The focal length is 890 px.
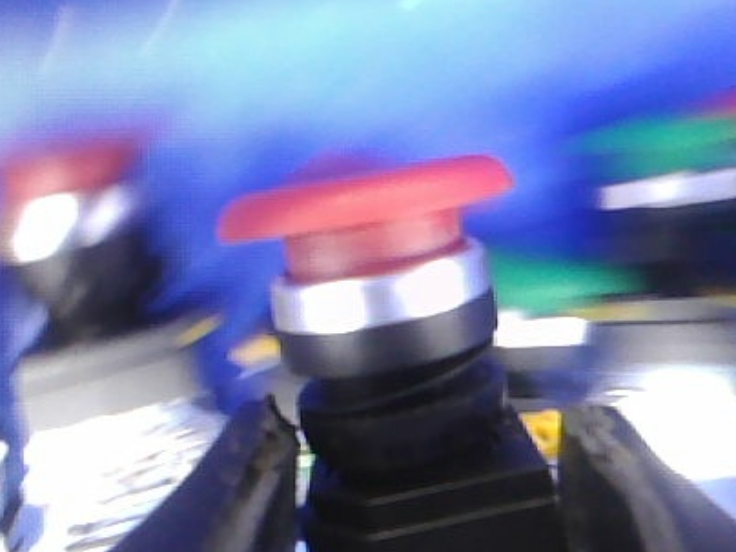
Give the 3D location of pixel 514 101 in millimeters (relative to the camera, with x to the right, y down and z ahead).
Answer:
(38, -45, 230)

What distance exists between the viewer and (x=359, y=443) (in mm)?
105

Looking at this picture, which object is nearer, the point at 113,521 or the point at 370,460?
the point at 370,460

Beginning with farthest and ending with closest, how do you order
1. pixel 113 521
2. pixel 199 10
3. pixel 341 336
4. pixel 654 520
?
pixel 199 10, pixel 113 521, pixel 341 336, pixel 654 520

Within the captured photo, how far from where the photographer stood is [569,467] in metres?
0.10

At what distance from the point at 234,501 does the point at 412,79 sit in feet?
0.52

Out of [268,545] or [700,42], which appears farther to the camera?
[700,42]

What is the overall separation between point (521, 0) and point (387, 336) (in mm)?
155

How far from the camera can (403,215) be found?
0.329ft

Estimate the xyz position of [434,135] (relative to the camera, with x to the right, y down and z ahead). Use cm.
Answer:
(1.7, -3.6, 22.8)

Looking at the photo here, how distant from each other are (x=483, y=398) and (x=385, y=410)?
12mm

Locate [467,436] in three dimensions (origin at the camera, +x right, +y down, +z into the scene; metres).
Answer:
(0.012, 0.019, 0.106)

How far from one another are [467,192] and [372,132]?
13.1 centimetres

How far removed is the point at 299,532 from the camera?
10.9cm

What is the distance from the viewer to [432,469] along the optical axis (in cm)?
10.5

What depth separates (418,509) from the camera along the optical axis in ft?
0.34

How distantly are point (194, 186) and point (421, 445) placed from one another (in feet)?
0.43

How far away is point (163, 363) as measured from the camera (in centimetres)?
20.0

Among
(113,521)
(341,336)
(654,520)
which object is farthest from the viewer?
(113,521)

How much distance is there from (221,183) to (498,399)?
0.13 meters

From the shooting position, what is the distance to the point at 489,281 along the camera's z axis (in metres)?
0.11

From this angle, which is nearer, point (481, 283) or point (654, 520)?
point (654, 520)

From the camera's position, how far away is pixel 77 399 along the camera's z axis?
194mm
